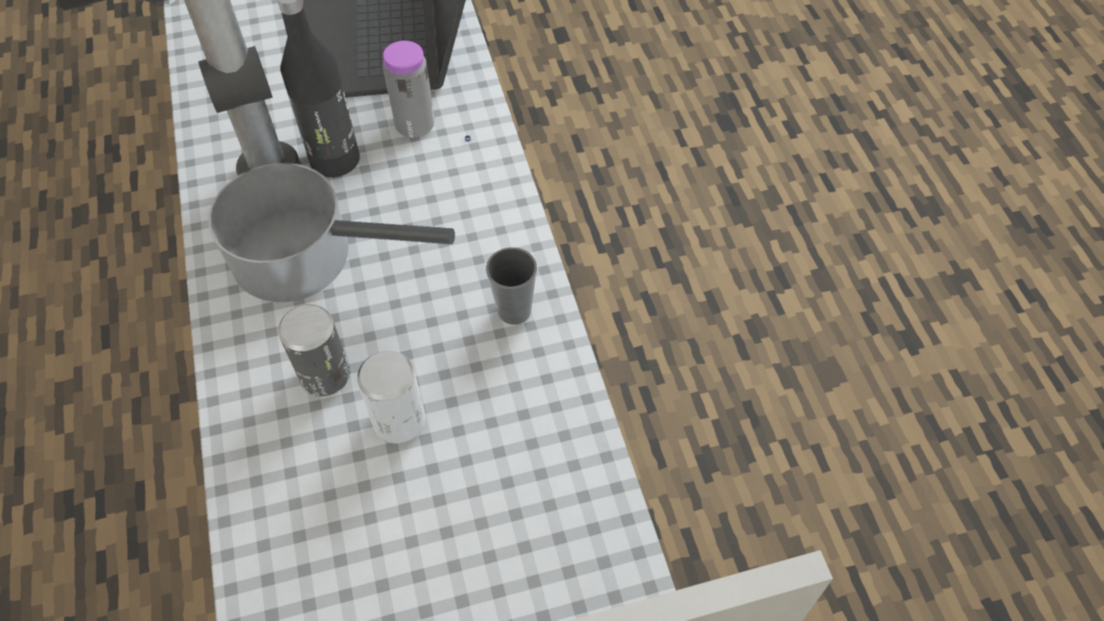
I want to know how far the bottle seen at (316, 96) is from the camera.
132 centimeters
Checking: how far is the can seen at (315, 349) from my camera right now?
116 centimeters
How far is the cup seen at (512, 274) from where the picture was taken?
130 centimeters
